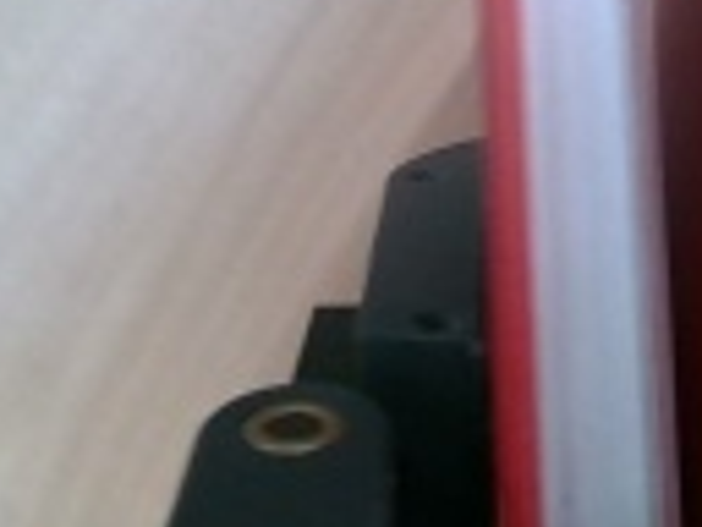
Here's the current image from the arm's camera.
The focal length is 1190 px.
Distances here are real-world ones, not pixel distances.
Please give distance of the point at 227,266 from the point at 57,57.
65 millimeters

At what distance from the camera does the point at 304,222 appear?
301 millimeters

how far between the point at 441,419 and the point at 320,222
222 millimeters

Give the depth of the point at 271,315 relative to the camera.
297 millimeters

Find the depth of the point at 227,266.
298 millimeters

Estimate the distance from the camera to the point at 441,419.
81 millimeters

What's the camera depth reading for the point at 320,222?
302 millimeters

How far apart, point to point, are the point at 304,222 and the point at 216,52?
48 millimeters

